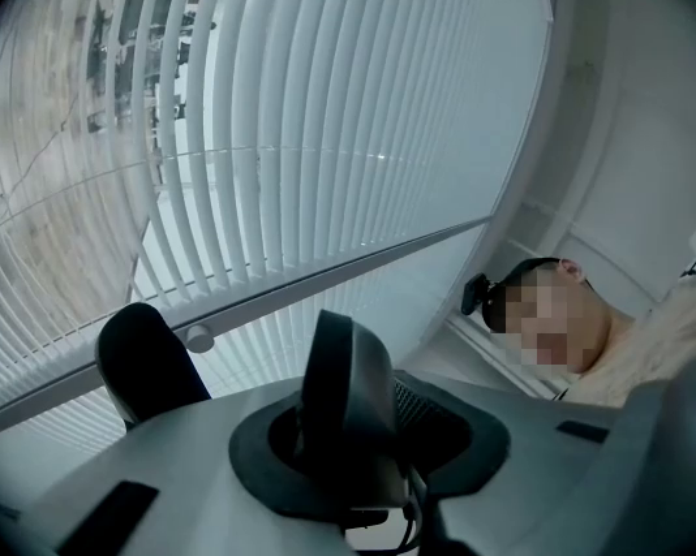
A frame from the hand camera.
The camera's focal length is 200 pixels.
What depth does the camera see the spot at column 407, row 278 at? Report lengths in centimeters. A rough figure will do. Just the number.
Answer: 60
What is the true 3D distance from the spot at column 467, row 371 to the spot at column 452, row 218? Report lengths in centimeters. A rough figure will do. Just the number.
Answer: 147
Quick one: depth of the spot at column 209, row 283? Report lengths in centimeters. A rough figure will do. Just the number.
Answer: 20
